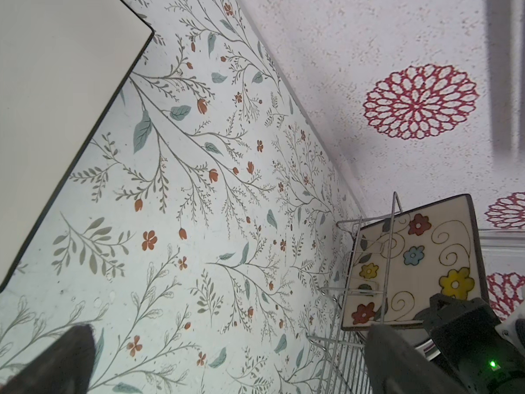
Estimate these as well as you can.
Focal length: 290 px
(1) To pick up the flowered plate, how wide is it across, in mm? No need to be exact. Digits only.
Solution: 204
(2) The flowered plate is how far from the camera, in mm? No need to be exact. Digits only.
Solution: 469
